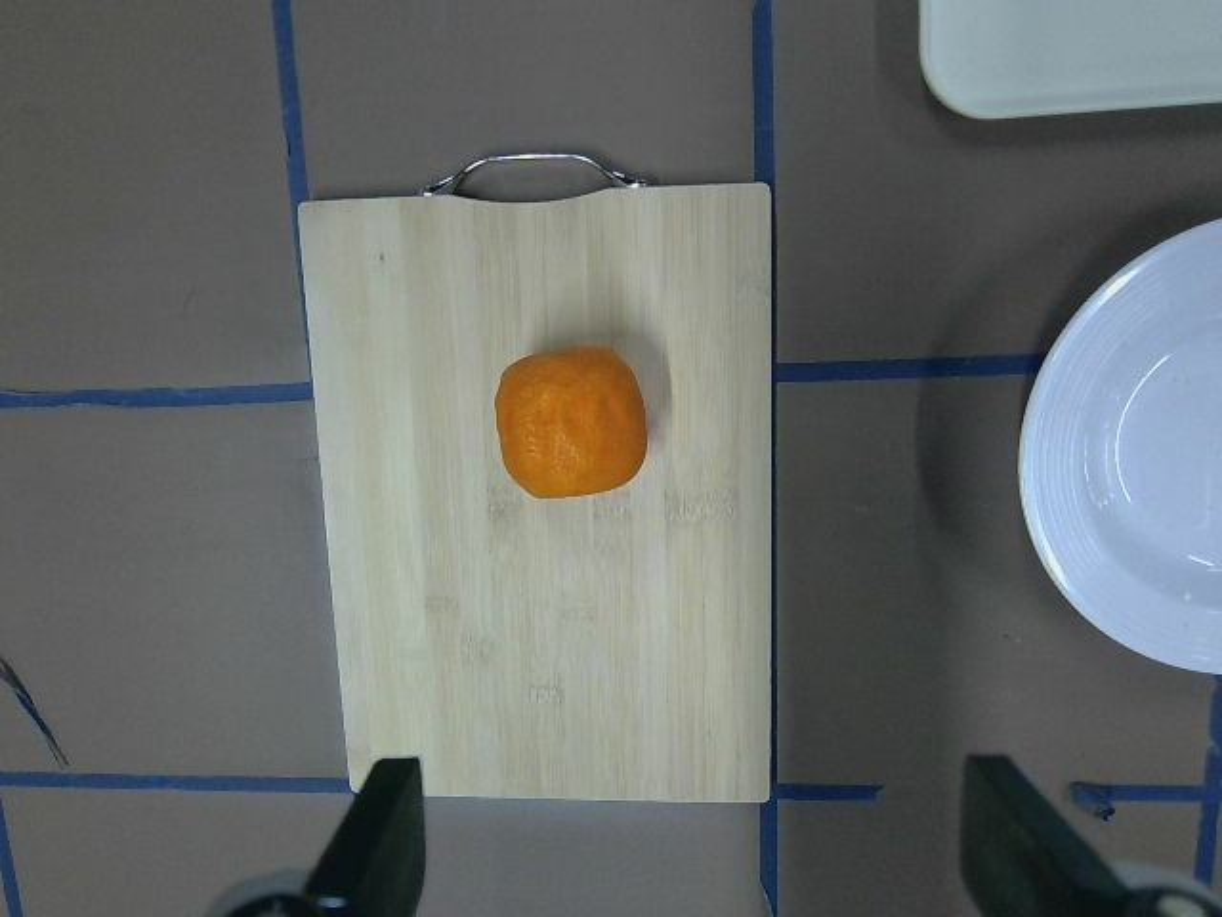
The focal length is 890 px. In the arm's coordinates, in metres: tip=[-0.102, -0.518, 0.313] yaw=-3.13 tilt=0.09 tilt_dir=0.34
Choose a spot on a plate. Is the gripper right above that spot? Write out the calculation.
Plate: pixel (1121, 425)
Spot straight below the gripper: (694, 487)
Gap right in the picture ≈ 0.211 m
Gap up in the picture ≈ 0.031 m
Picture right, in the arm's axes = (cos(yaw), sin(yaw)) = (cos(-3.13), sin(-3.13)) = (-1.000, -0.012)
Picture up, in the arm's axes = (-sin(yaw), cos(yaw)) = (0.012, -1.000)
Move = gap right × picture right + gap up × picture up = 0.211 × (-1.000, -0.012) + 0.031 × (0.012, -1.000) = (-0.211, -0.034) m
Target = tip + move = (-0.102, -0.518) + (-0.211, -0.034) = (-0.313, -0.552) m
Distance to move = √((-0.211)² + (-0.034)²) = 0.214 m
Lined up (within 0.02 m)? 0.214 ≥ 0.02, so no
